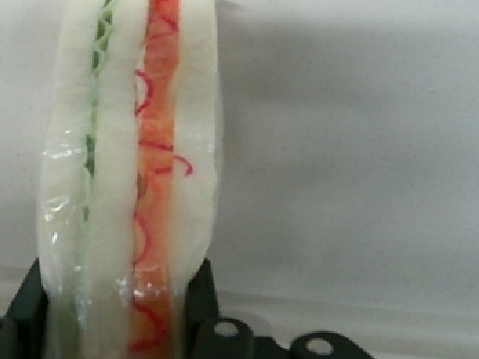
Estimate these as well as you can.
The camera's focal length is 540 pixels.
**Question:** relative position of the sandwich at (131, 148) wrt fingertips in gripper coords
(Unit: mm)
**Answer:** Right: 3 mm, up: 46 mm, back: 14 mm.

